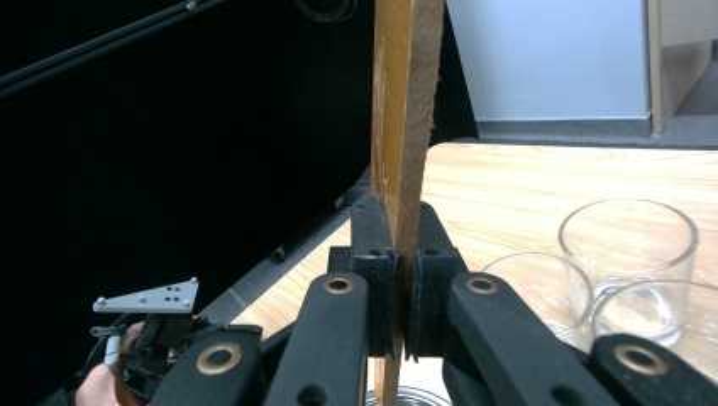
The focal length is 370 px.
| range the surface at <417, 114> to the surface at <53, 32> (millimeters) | 1232 |
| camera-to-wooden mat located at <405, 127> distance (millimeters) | 64 |
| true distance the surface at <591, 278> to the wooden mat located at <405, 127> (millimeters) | 216 |
